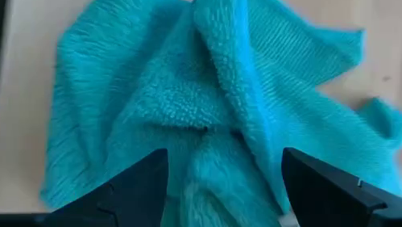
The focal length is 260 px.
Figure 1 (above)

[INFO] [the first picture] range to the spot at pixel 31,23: 13.8cm
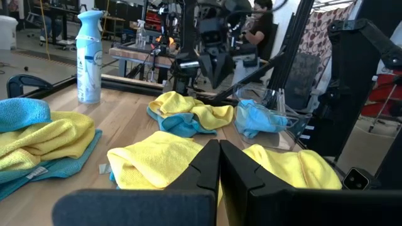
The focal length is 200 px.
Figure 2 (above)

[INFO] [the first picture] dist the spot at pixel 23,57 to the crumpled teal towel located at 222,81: 10.8cm
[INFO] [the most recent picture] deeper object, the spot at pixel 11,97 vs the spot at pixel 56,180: The spot at pixel 11,97
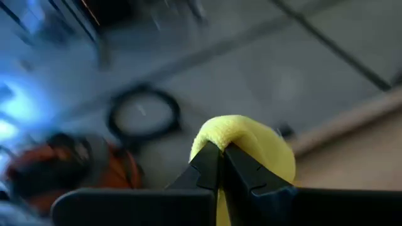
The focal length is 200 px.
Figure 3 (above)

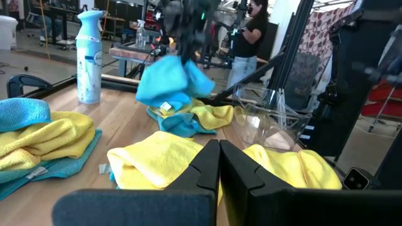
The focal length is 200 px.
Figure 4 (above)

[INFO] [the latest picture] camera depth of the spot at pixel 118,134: 45.3cm
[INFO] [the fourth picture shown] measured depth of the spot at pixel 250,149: 42.9cm
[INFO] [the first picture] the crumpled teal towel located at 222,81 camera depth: 10.7cm
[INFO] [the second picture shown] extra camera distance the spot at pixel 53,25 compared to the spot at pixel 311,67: 176.9cm
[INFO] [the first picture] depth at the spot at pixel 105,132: 12.1cm
